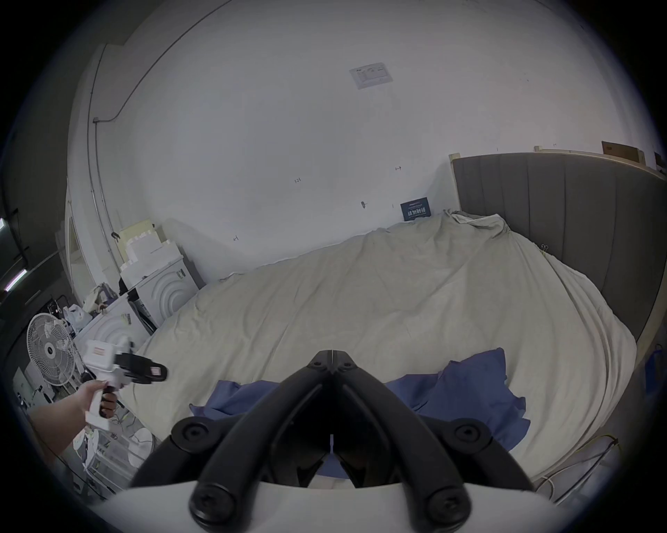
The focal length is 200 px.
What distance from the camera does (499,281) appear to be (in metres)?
0.384

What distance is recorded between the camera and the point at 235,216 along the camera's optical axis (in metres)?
1.320

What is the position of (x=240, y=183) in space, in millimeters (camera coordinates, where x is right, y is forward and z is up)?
(-657, 1207, 588)

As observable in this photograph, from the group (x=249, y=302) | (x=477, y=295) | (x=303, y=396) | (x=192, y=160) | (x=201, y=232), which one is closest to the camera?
(x=303, y=396)

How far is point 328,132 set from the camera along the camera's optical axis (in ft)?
3.314

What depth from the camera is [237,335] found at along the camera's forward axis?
2.015 ft

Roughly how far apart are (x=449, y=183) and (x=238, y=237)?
153.8 centimetres

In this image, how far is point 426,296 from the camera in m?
0.472

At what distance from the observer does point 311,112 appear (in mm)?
961

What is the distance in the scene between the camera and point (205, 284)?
167.1 cm

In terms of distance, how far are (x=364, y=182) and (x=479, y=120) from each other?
0.922m

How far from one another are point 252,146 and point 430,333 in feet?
4.602

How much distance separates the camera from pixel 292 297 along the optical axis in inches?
29.18

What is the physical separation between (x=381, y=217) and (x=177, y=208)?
172.0 centimetres

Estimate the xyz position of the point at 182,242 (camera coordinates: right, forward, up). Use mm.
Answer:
(-1434, 1506, 227)

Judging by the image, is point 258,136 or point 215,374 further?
point 258,136

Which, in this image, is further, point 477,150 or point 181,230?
point 181,230

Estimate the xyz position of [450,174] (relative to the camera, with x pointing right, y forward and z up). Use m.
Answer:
(0.728, 1.002, 0.577)

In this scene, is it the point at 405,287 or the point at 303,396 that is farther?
the point at 405,287

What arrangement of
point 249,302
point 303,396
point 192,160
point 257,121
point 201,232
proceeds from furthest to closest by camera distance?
point 201,232 > point 192,160 > point 257,121 > point 249,302 > point 303,396

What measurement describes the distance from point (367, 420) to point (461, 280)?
52.3cm

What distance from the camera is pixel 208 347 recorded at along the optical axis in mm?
597

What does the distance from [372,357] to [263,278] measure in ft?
2.817
